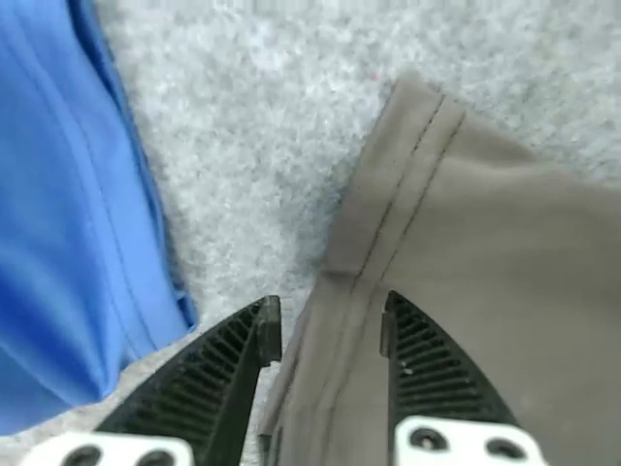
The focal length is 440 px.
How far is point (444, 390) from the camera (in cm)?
8.7
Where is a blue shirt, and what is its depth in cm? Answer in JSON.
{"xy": [58, 223], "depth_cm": 11.9}
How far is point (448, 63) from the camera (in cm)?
10.7
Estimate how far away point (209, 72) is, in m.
0.11
